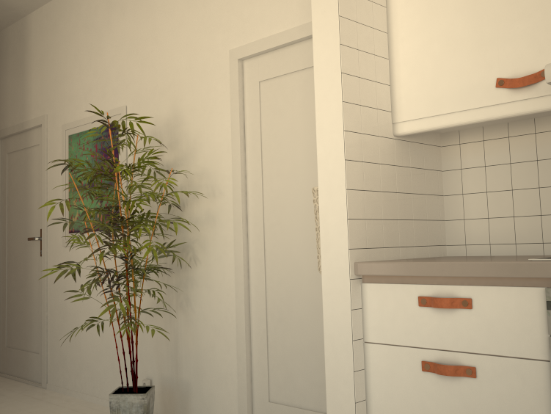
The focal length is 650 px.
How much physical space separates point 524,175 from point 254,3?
168 centimetres

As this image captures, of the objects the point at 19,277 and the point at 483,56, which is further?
the point at 19,277

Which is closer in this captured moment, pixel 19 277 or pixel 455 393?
pixel 455 393

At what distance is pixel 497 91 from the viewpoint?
2052 millimetres

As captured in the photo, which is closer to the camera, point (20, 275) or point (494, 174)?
point (494, 174)

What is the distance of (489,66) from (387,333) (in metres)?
0.90

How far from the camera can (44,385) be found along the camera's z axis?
4755mm

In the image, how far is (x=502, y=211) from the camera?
238 centimetres

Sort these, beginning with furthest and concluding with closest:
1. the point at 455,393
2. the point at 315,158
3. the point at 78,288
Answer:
the point at 78,288 > the point at 315,158 > the point at 455,393

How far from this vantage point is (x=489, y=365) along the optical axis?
182 cm

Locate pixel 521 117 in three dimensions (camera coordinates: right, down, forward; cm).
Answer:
(86, -31, 229)

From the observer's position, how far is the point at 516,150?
235 cm

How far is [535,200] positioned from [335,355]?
89 cm

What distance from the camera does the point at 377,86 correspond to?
2.27 meters

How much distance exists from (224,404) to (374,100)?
190cm

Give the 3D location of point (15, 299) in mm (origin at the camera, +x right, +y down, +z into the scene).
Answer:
(-2108, 745, 5238)

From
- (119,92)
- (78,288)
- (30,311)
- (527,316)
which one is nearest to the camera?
(527,316)

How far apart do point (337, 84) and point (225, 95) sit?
1405 mm

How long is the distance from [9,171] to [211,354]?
9.44 feet

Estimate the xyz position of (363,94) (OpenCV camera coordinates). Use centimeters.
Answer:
(30, -38, 221)

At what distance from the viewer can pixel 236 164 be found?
3.37m

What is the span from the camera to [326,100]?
2.17 meters

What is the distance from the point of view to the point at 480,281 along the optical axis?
1855mm
